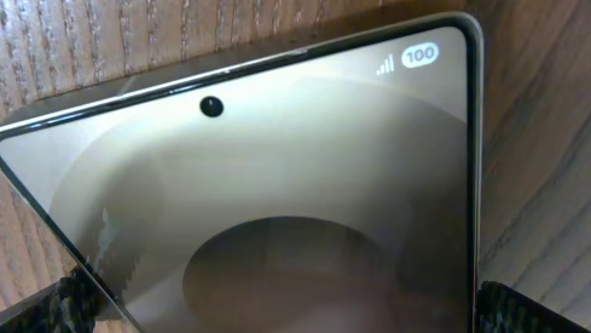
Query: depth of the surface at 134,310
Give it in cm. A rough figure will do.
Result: 9
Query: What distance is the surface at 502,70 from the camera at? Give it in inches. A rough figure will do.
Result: 3
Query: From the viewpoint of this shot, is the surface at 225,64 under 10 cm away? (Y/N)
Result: Y
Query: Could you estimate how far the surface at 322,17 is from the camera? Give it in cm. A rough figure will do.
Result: 6
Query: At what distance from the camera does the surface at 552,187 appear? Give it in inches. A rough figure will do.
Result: 3
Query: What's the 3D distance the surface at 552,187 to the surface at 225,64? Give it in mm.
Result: 71
